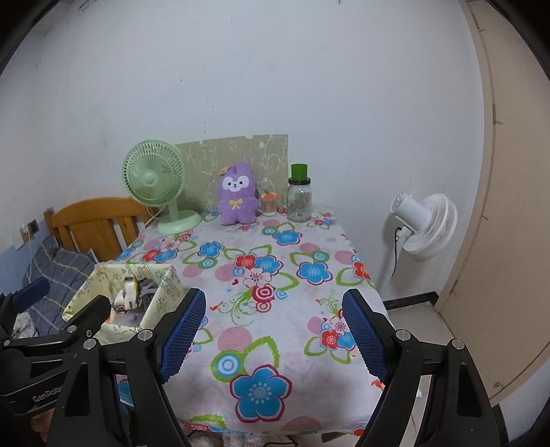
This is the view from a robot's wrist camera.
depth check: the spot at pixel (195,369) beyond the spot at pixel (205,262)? no
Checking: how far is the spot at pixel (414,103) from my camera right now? 61.3 cm
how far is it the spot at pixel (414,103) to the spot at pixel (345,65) 33.8 cm
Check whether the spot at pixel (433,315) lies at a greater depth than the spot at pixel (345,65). yes
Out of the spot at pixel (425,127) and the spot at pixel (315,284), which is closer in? the spot at pixel (315,284)
